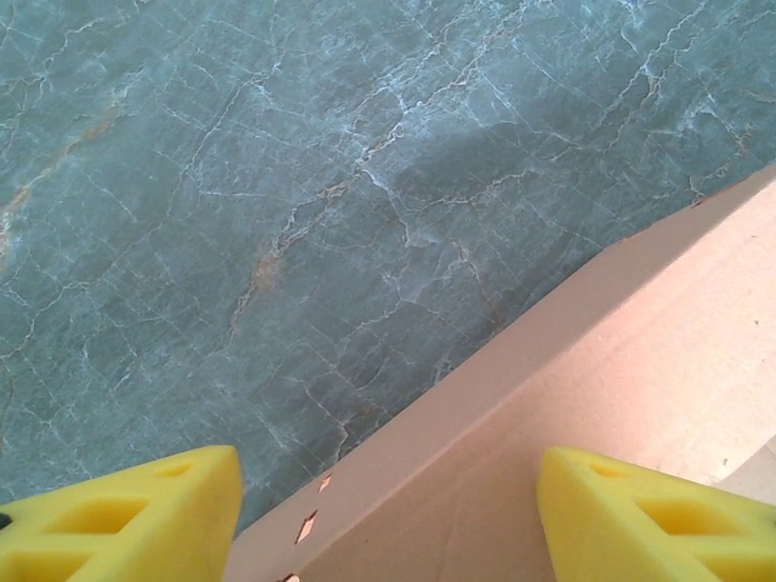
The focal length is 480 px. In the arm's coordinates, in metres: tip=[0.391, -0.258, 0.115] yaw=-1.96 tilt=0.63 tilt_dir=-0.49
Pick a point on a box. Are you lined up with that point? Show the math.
Box: pixel (643, 364)
Where the gripper would land, going straight down: (387, 466)
Error right in the image: about 0.052 m
Error up in the image: about 0.020 m
Image right, in the arm's axes = (cos(yaw), sin(yaw)) = (cos(-1.96), sin(-1.96)) = (-0.379, -0.925)
Image up, in the arm's axes = (-sin(yaw), cos(yaw)) = (0.925, -0.379)
Move = error right * image right + error up * image up = 0.052 * (-0.379, -0.925) + 0.020 * (0.925, -0.379) = (-0.001, -0.056) m
Target = tip + move = (0.391, -0.258) + (-0.001, -0.056) = (0.390, -0.314) m
Distance to move = sqrt((-0.001)^2 + (-0.056)^2) = 0.056 m
Lined up (within 0.02 m)? 0.056 >= 0.02, so no
